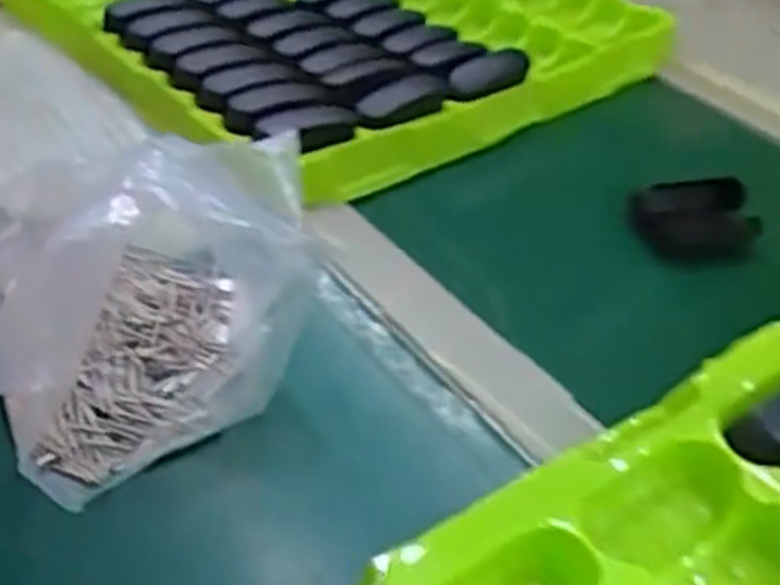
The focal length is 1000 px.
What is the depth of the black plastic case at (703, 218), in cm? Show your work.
Edge pixels: (635, 232), (759, 218)
Actual span ≈ 7.3 cm
Apparent span = √((759 − 635)² + (232 − 218)²) = 125 px
Distance from the camera = focal length × actual span ÷ apparent span = 1000 × 7.3 ÷ 125 = 58.4 cm
